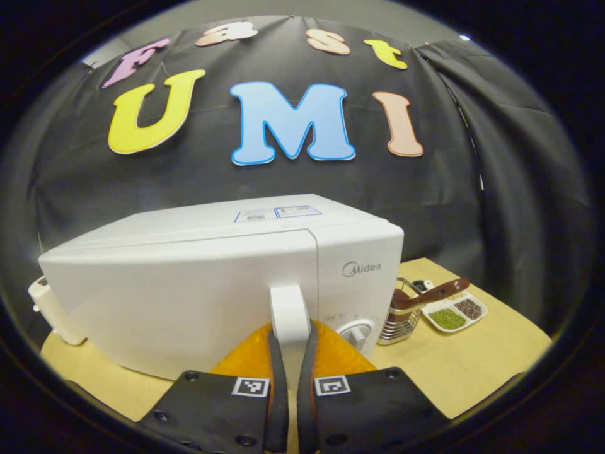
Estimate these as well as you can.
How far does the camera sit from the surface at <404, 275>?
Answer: Roughly 51.2 centimeters
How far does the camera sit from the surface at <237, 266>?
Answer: Roughly 12.7 centimeters
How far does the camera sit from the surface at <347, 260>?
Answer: Roughly 14.1 centimeters
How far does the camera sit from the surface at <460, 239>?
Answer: Roughly 65.9 centimeters
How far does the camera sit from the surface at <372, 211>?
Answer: Roughly 58.9 centimeters
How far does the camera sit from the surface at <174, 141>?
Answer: Roughly 42.3 centimeters
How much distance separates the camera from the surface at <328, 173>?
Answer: Roughly 55.4 centimeters
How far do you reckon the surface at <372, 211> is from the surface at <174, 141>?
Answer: Roughly 61.9 centimeters
